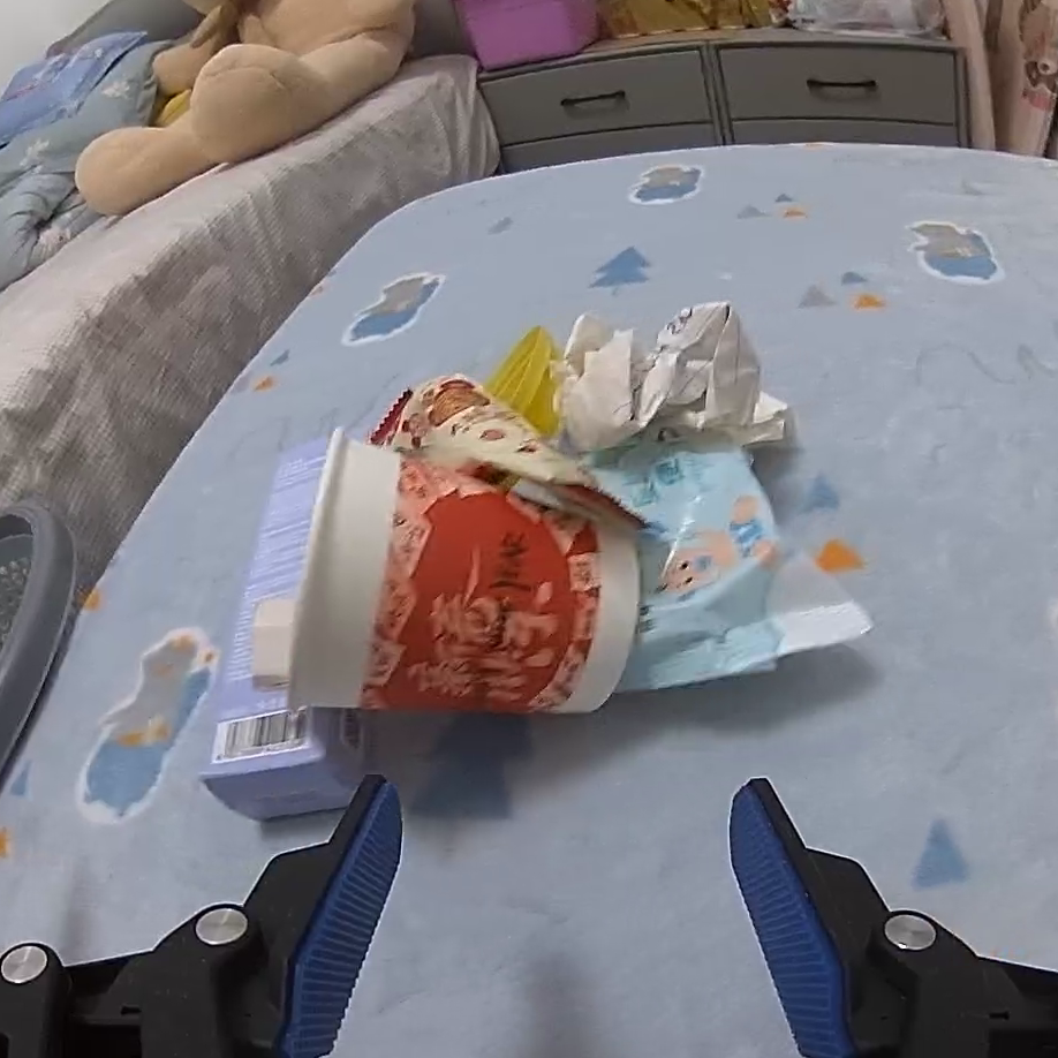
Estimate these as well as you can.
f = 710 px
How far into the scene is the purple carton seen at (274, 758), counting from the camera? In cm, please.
Estimated at 18.0 cm.
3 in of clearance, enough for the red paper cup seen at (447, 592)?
Yes.
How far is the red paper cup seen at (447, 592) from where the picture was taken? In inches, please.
Depth: 6.1 in.
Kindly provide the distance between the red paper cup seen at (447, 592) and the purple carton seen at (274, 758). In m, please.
About 0.074 m, straight-line.
